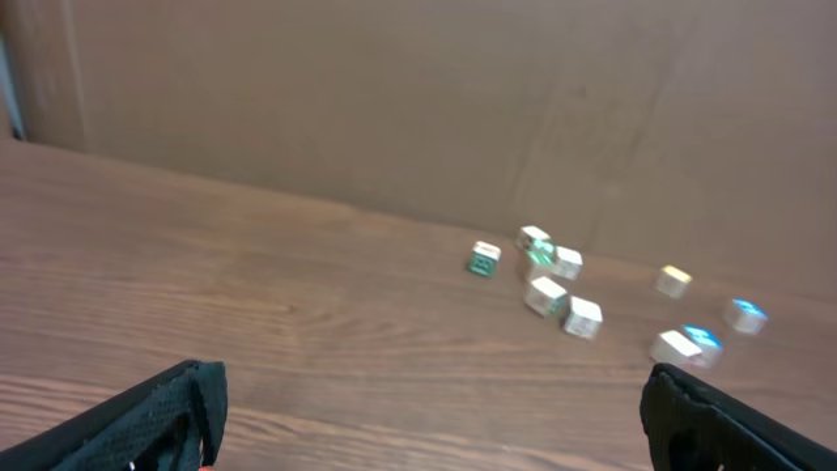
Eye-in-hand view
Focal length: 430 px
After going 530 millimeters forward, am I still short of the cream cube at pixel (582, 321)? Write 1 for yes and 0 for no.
0
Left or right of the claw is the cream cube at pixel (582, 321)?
Right.
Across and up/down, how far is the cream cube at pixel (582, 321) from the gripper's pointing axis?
Right: 174 millimeters, down: 209 millimeters.
